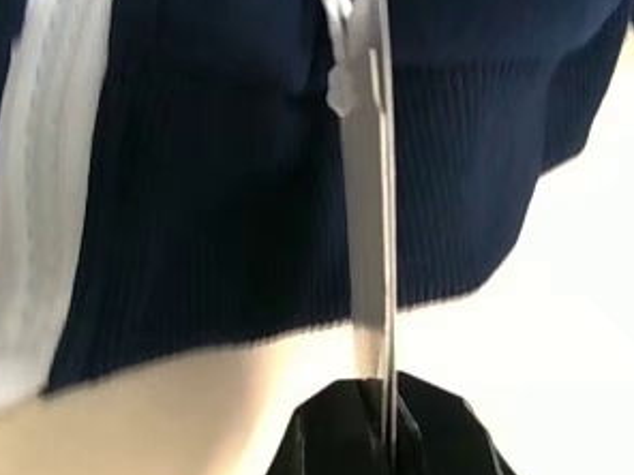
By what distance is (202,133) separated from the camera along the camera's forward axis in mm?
103

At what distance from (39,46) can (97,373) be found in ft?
0.120

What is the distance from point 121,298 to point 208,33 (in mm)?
32

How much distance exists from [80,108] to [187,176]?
0.016 m

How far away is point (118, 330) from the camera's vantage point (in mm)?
97

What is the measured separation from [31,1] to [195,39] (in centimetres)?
1.9

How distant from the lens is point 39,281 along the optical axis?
9.0cm

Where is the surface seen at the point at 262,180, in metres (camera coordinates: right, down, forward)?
(-0.007, -0.007, 0.108)

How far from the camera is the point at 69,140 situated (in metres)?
0.091

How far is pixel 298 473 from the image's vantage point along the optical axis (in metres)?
0.071

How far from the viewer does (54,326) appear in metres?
0.092

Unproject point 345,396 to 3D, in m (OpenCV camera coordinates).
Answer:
(0.003, 0.016, 0.082)

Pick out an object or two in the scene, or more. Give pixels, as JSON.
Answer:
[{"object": "white paper tag", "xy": [371, 178]}]

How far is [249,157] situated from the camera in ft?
0.350

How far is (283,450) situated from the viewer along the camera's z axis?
7.5 cm
